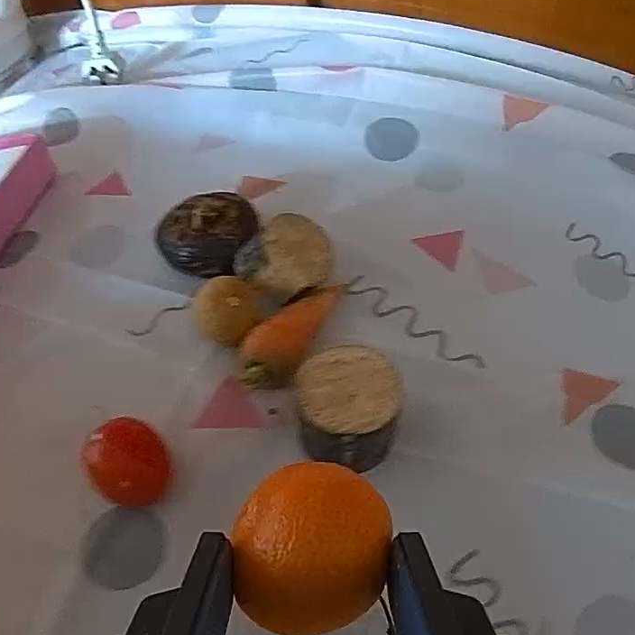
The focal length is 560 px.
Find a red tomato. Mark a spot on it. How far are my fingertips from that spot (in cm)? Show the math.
Where the fingertips would meet: at (314, 551), depth: about 12.9 cm
Red tomato: at (128, 460), depth: about 17.6 cm
Ahead = object depth - fingertip depth = 17.6 - 12.9 = 4.7 cm
Right of the fingertips: about -6.1 cm
Down from the fingertips: about -1.6 cm
Straight-line distance = sqrt(ahead^2 + right^2 + down^2) = sqrt(4.7^2 + (-6.1)^2 + (-1.6)^2) = 7.9 cm
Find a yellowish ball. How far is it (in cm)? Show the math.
Location: (228, 308)
Edges: (203, 334), (251, 283)
Apparent size = sqrt((251 - 203)^2 + (334 - 283)^2) = 70 px
Physical size: about 2.8 cm
Depth = focal length * physical size / apparent size = 560 * 2.8 / 70 = 22.4 cm
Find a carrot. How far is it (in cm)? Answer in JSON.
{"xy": [289, 330], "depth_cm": 20.8}
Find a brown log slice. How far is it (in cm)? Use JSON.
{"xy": [347, 406], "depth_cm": 17.7}
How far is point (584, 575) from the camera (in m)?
0.165
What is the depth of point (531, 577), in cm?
16.7
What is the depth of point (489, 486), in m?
0.186
